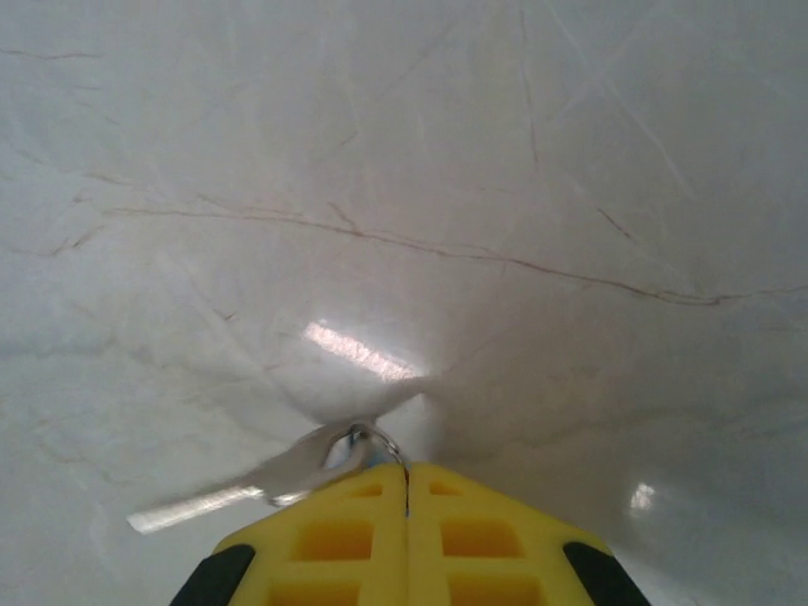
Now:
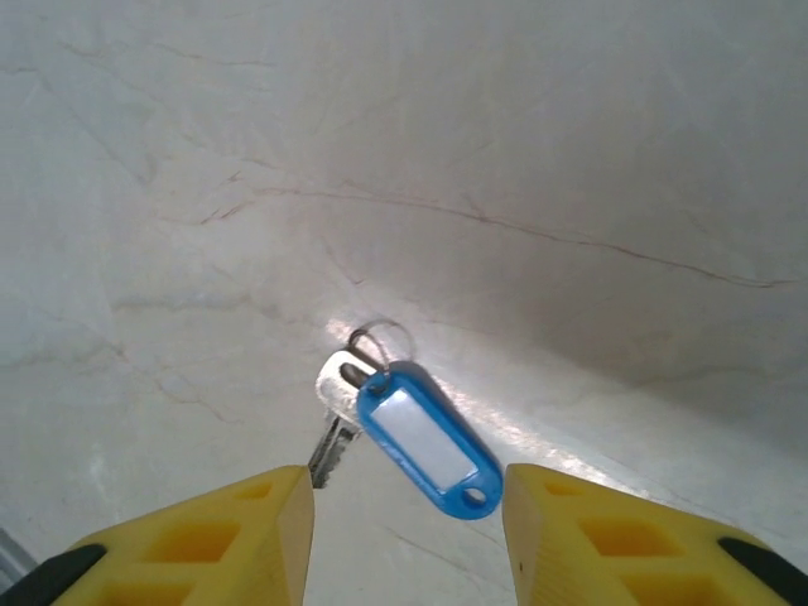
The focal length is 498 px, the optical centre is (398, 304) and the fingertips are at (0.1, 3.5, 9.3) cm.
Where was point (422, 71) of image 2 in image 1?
[264, 50]
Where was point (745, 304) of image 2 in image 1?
[685, 329]
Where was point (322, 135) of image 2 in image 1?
[165, 140]
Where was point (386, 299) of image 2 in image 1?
[262, 336]
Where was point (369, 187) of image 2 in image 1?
[224, 201]
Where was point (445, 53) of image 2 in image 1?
[287, 24]
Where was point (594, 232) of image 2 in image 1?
[490, 244]
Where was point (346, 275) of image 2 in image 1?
[214, 309]
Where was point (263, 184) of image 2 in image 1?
[111, 205]
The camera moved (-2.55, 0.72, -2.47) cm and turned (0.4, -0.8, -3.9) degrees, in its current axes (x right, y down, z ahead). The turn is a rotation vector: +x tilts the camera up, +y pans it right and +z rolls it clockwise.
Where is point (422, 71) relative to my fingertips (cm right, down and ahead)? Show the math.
In image 1: (264, 50)
Lens distortion: small
Corrected for the turn = (264, 50) rotated by (-0.4, 0.8, 3.9) degrees = (289, 47)
Shift in x = 289 - 422 = -133 px
Pixels from centre = 289 - 398 = -109 px
Depth = (focal length * move right - pixels from centre * move ahead) / shift = (498 * (-2.55) - (-109) * (-2.47)) / (-133) = (-1269.9 - 269.23) / (-133) = -1539.13 / (-133) = 11.6 cm
Right of the camera = (x - centre x) * depth / focal length = (422 - 398) * 11.6 / 498 = 0.6 cm
Down from the camera = (y - centre y) * depth / focal length = (71 - 304) * 11.6 / 498 = -5.4 cm
From the fingertips = (right, down, depth) - fingertips = (0.6, -5.4, 11.6) - (0.1, 3.5, 9.3) = (0.5, -8.9, 2.3) cm
Between the fingers? no
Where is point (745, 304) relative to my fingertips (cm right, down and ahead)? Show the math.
In image 1: (685, 329)
Lens distortion: small
Corrected for the turn = (685, 329) rotated by (-0.4, 0.8, 3.9) degrees = (692, 353)
Shift in x = 692 - 745 = -53 px
Pixels from centre = 692 - 398 = 294 px
Depth = (focal length * move right - pixels from centre * move ahead) / shift = (498 * (-2.55) - 294 * (-2.47)) / (-53) = (-1269.9 - (-726.18)) / (-53) = -543.72 / (-53) = 10.3 cm
Right of the camera = (x - centre x) * depth / focal length = (745 - 398) * 10.3 / 498 = 7.2 cm
Down from the camera = (y - centre y) * depth / focal length = (304 - 304) * 10.3 / 498 = 0.0 cm
From the fingertips = (right, down, depth) - fingertips = (7.2, 0.0, 10.3) - (0.1, 3.5, 9.3) = (7.1, -3.5, 1.0) cm
Between the fingers? no
